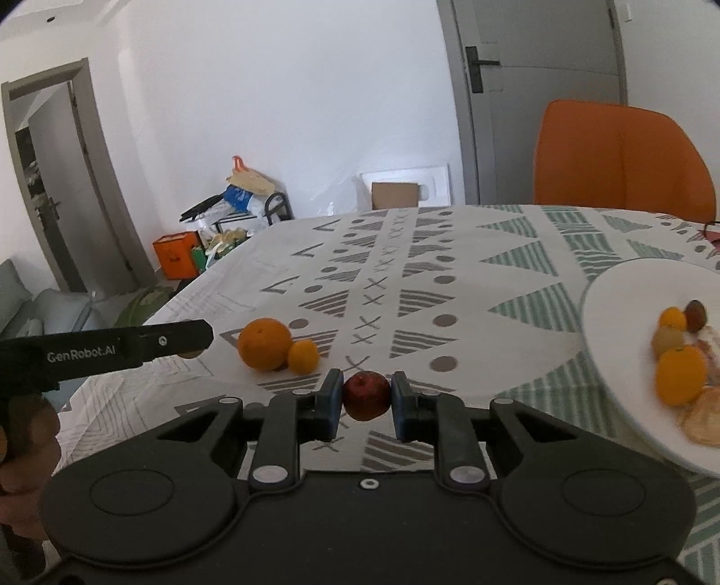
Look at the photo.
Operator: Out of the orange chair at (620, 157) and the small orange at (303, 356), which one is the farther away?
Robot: The orange chair.
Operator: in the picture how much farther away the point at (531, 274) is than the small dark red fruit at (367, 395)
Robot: Approximately 17 cm.
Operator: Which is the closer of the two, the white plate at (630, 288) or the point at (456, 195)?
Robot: The white plate at (630, 288).
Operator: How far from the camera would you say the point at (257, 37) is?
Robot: Approximately 135 cm.
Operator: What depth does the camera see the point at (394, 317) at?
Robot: Approximately 28 cm.
